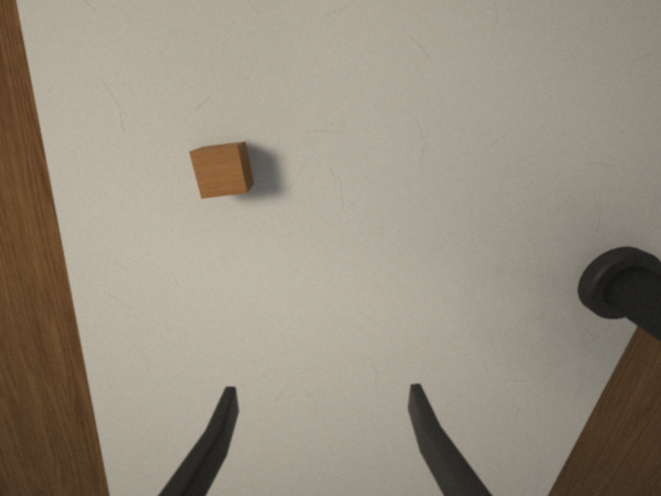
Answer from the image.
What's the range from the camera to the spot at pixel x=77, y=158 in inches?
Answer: Roughly 13.5 in
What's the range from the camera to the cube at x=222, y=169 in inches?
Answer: Roughly 12.3 in
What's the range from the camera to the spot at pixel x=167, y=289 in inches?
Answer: Roughly 15.8 in
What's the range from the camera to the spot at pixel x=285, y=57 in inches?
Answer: Roughly 12.6 in
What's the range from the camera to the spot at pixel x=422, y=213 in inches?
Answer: Roughly 15.0 in
